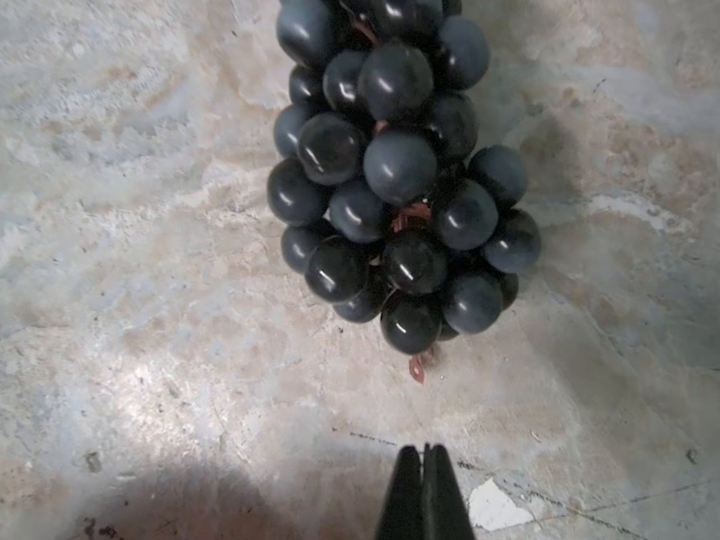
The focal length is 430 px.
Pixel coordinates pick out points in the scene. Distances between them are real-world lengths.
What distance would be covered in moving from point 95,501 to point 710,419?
0.216 metres

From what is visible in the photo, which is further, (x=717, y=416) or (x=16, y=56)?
(x=16, y=56)

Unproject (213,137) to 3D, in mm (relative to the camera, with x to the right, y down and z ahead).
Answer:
(-56, -49, 174)

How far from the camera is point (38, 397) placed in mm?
185

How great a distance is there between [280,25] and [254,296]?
0.293 ft

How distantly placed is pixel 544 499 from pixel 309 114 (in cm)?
13.9

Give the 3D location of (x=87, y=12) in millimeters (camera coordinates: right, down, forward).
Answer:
(-112, -101, 188)

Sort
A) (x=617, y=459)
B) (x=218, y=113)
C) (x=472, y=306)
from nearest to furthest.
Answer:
1. (x=472, y=306)
2. (x=617, y=459)
3. (x=218, y=113)

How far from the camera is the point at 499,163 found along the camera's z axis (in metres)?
0.120

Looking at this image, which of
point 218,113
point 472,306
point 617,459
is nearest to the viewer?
point 472,306

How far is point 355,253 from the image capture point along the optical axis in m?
0.123

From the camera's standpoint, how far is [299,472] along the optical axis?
0.164m

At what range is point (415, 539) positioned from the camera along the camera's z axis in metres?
0.071

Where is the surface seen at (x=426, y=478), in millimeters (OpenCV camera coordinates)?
(13, 36, 84)

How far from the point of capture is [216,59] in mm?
175

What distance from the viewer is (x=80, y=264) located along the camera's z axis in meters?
0.184

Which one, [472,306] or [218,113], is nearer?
[472,306]

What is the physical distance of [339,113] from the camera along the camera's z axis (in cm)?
11.5

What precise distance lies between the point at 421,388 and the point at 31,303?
153 mm

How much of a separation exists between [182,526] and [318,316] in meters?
0.082

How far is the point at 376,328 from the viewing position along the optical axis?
0.159 metres

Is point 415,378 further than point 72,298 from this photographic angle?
No

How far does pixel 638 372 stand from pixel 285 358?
0.123 meters
